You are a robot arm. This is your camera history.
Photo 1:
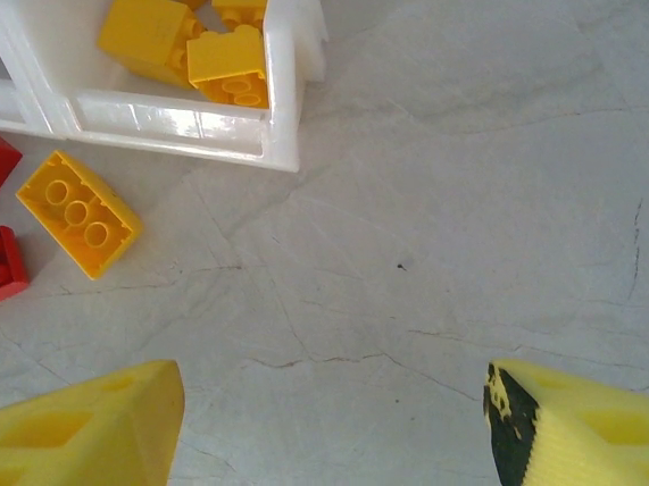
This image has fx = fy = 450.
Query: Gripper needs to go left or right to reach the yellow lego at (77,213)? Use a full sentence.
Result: For alignment with the yellow lego at (77,213), the direction of travel is left.
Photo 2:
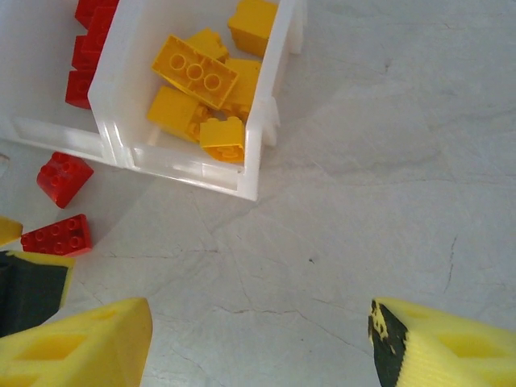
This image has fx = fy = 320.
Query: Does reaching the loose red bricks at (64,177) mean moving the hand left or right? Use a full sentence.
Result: To bring the tool in line with the loose red bricks at (64,177), nudge it left.
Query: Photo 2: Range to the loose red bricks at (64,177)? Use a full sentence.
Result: The camera is separated from the loose red bricks at (64,177) by 0.289 meters.
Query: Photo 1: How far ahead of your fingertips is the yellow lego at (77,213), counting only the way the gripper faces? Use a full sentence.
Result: The along-axis distance from the fingertips to the yellow lego at (77,213) works out to 0.132 meters.
